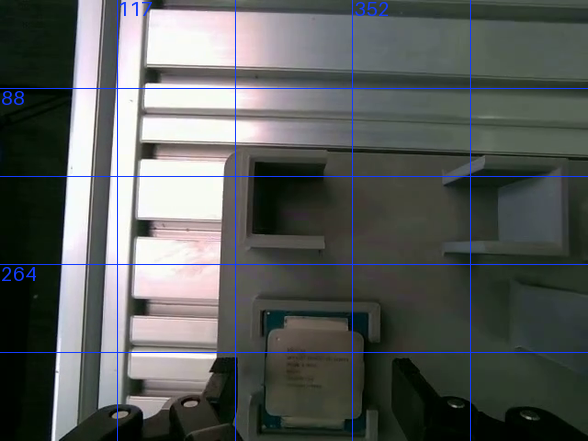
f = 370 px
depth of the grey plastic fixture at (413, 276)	17.6 centimeters
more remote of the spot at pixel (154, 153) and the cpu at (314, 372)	the spot at pixel (154, 153)
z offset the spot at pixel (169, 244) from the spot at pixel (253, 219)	4.2 centimeters
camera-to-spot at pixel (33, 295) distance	100.2 centimeters
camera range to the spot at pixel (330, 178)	18.0 centimeters
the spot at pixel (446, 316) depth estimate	17.5 centimeters
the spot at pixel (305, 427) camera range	16.2 centimeters
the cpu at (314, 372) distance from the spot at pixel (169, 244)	9.4 centimeters
